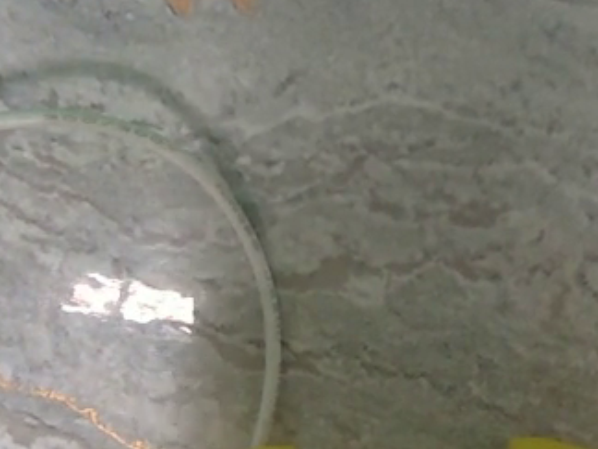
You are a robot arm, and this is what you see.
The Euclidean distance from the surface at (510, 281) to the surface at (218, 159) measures 3.8 cm.
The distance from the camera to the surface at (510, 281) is 8.5 cm.
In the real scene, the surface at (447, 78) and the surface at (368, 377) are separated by 3.9 cm, point to point.
